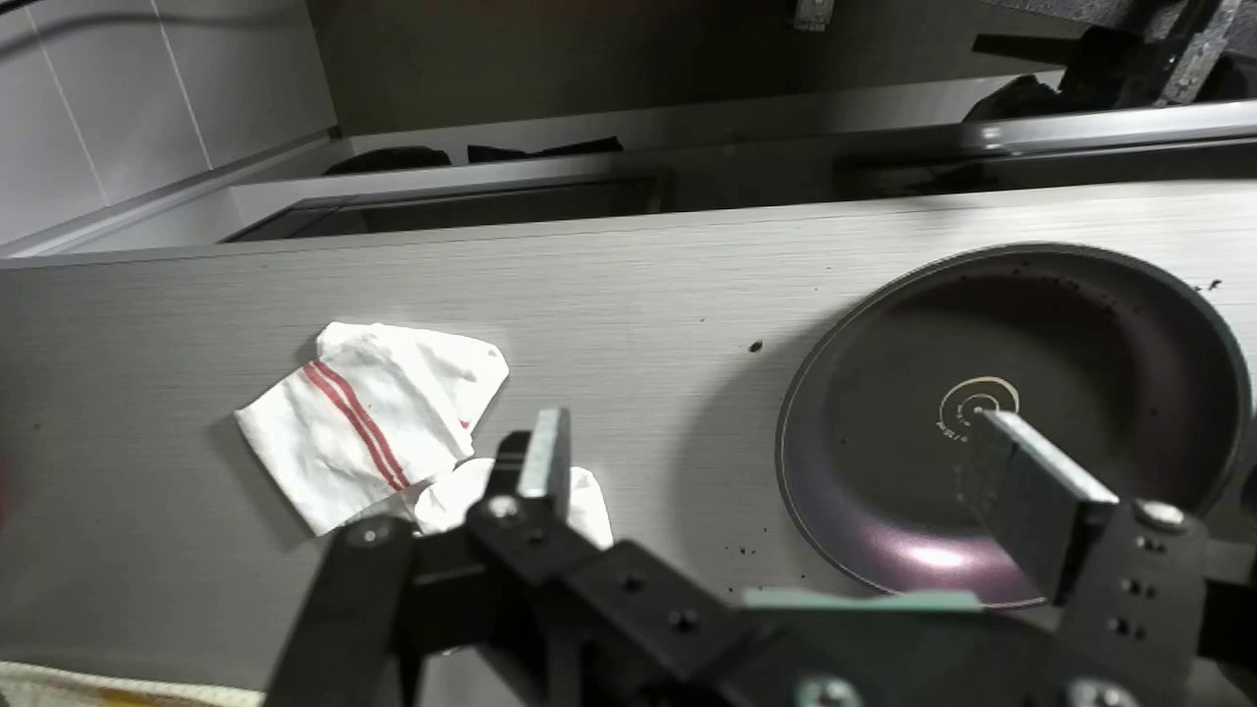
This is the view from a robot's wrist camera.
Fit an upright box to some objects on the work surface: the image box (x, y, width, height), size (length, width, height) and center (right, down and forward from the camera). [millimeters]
- white red-striped cloth: [236, 323, 272, 212], [276, 151, 38], [-231, 53, 644] mm

